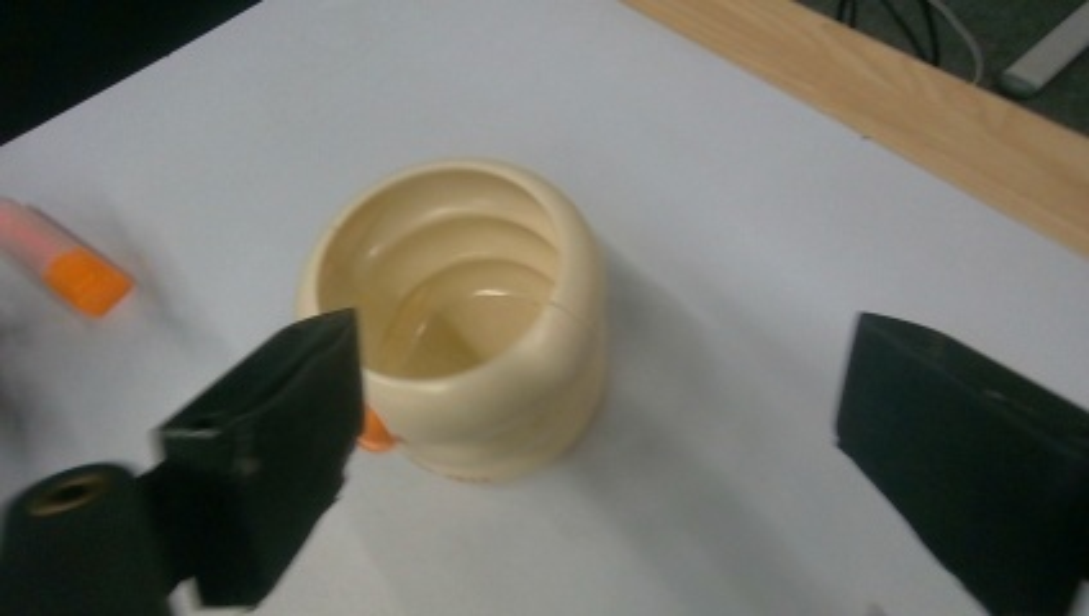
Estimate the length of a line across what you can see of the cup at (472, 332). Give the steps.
Actual size ≈ 12.2 cm
Edge pixels: (397, 175), (537, 466)
Apparent size = √((537 − 397)² + (466 − 175)²) = 323 px
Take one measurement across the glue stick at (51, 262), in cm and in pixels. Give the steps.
Actual size ≈ 2.8 cm
Edge pixels: (39, 279), (71, 236)
Apparent size = √((71 − 39)² + (279 − 236)²) = 54 px
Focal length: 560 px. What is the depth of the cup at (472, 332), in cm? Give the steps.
Depth = focal length × actual size ÷ apparent size = 560 × 12.2 ÷ 323 = 21.2 cm
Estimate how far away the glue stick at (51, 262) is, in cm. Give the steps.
Depth = focal length × actual size ÷ apparent size = 560 × 2.8 ÷ 54 = 29.0 cm
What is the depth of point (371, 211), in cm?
19.3
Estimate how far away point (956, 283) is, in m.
0.257
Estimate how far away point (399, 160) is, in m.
0.331
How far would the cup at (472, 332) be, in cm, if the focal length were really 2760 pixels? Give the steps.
Depth = focal length × actual size ÷ apparent size = 2760 × 12.2 ÷ 323 = 104.2 cm
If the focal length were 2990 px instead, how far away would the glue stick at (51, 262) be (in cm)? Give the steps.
Depth = focal length × actual size ÷ apparent size = 2990 × 2.8 ÷ 54 = 155.0 cm
